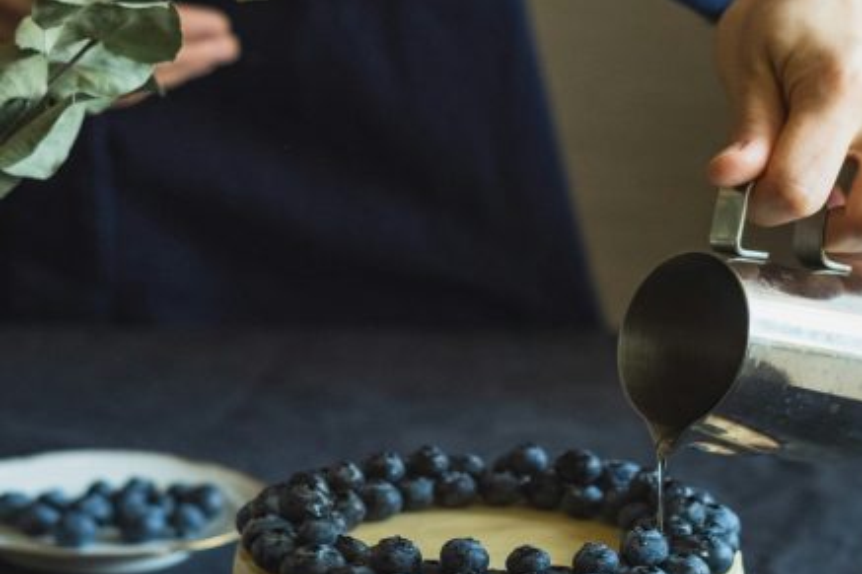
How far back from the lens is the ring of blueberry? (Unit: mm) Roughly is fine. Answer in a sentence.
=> That's 748 mm.
